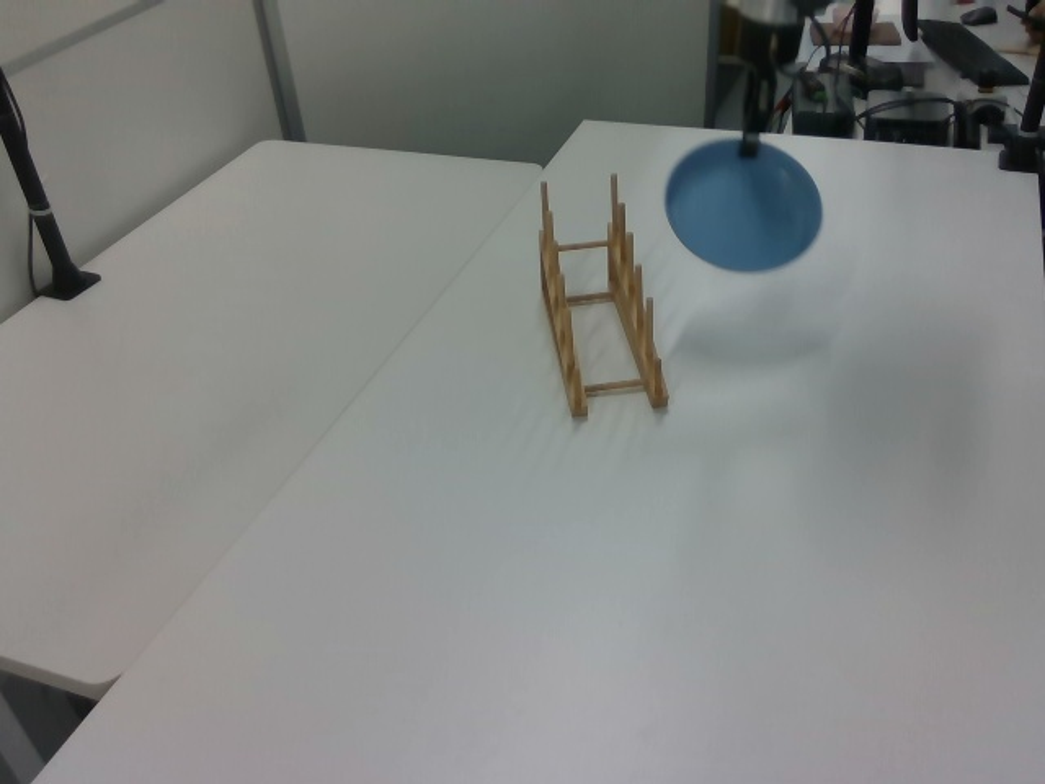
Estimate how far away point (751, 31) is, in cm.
116.1
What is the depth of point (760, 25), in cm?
116.1
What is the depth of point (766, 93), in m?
1.187
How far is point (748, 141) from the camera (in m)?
1.262
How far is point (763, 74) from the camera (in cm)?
118.1
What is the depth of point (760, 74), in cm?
118.3
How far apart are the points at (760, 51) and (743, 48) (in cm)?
2.3
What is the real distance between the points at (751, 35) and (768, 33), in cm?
2.0
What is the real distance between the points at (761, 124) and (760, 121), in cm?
2.1
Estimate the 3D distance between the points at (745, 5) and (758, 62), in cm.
6.7
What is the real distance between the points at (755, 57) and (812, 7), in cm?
15.8
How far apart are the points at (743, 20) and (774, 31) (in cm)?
3.9
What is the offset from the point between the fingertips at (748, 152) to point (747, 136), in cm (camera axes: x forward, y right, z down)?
-2.3, -0.7, -1.5
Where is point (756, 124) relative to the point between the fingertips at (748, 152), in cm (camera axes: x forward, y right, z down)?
-5.8, -0.3, -2.0
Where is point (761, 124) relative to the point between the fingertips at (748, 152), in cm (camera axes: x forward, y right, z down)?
-5.8, 0.3, -2.0
